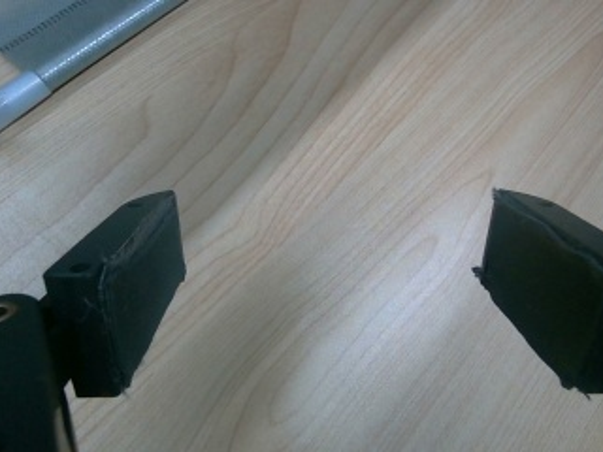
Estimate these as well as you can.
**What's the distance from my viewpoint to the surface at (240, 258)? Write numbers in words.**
seventeen centimetres

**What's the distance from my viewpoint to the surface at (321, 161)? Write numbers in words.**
eighteen centimetres

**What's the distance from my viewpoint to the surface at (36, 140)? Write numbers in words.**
sixteen centimetres

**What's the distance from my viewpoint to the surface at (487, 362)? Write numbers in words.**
seventeen centimetres

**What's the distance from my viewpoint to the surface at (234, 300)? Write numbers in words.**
sixteen centimetres

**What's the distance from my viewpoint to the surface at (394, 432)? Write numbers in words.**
sixteen centimetres

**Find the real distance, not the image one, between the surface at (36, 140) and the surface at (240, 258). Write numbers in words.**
nine centimetres

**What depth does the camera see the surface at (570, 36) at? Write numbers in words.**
twenty-three centimetres

